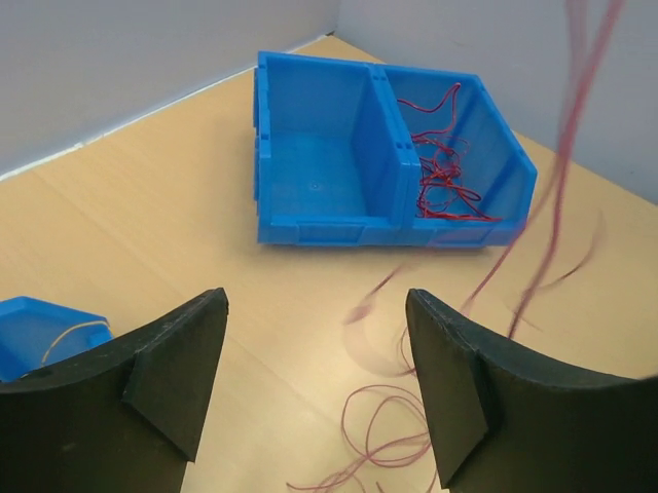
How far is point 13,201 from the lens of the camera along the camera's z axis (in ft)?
1.410

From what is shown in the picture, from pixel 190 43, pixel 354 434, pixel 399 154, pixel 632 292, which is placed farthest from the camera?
pixel 190 43

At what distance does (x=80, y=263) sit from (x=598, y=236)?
0.657 meters

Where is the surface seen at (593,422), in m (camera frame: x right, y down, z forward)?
(0.033, 0.021, 0.050)

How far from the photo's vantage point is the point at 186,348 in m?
0.112

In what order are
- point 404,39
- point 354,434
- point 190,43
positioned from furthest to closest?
point 404,39 → point 190,43 → point 354,434

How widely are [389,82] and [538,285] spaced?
0.325 m

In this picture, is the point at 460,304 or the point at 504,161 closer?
the point at 460,304

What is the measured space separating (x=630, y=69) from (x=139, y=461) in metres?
0.765

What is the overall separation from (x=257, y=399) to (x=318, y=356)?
0.068 meters

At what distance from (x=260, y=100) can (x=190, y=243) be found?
17.4cm

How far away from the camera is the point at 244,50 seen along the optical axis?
0.652 meters

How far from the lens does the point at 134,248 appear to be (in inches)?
16.59

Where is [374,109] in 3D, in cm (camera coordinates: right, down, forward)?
(5.3, -17.6, 49.5)

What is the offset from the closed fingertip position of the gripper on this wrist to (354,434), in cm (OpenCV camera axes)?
(2.5, 14.2, 19.6)

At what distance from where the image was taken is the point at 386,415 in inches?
14.20

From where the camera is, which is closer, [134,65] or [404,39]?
[134,65]

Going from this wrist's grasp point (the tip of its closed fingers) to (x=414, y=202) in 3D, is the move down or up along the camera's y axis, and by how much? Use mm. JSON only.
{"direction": "up", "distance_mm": 68}

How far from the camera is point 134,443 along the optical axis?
82mm

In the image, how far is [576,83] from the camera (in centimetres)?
63.6

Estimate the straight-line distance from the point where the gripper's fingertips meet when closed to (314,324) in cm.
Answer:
26.2

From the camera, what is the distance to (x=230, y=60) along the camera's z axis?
0.638 m

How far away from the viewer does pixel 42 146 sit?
0.469 m

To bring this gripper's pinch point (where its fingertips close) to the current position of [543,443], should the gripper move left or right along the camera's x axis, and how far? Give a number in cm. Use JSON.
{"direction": "right", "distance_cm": 3.7}

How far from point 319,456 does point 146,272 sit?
24.3cm

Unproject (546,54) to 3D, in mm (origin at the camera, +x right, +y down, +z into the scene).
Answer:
(344, -317, 638)

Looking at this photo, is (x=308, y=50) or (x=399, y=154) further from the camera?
(x=308, y=50)
